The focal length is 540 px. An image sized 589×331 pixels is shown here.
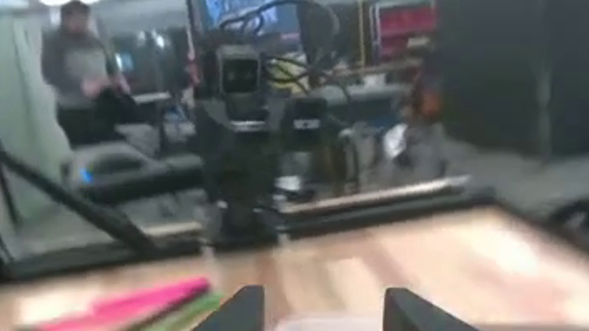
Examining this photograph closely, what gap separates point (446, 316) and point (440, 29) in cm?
480.3

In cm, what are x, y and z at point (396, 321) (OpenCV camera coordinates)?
(1.8, 2.8, 9.5)

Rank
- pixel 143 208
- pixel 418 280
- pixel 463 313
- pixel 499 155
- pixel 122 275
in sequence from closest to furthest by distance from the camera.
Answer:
1. pixel 463 313
2. pixel 418 280
3. pixel 122 275
4. pixel 143 208
5. pixel 499 155

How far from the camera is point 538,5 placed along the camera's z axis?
3960mm

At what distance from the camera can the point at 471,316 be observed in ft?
1.63

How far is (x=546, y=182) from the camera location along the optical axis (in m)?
3.82

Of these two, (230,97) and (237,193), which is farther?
(237,193)

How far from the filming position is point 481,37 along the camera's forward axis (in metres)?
4.34

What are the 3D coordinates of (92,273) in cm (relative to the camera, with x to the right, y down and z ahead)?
(-28.2, 15.0, 73.2)

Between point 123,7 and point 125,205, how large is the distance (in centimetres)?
277.1

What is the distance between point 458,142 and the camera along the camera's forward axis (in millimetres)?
4669

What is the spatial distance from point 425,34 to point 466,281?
420.2cm

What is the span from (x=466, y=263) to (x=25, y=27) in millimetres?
3693

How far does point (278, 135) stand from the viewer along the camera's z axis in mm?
589

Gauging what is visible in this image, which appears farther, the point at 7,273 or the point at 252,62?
the point at 7,273

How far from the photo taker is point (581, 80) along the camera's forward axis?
4009 millimetres

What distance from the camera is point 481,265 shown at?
23.90 inches

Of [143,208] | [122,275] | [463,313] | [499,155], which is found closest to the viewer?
[463,313]

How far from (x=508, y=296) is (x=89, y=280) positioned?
51.9 cm

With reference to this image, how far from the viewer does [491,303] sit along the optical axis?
51.8 cm

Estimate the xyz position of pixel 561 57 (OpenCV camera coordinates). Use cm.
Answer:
(189.9, -76.3, 398.8)

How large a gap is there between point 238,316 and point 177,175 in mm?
1012

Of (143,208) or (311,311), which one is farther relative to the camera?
(143,208)
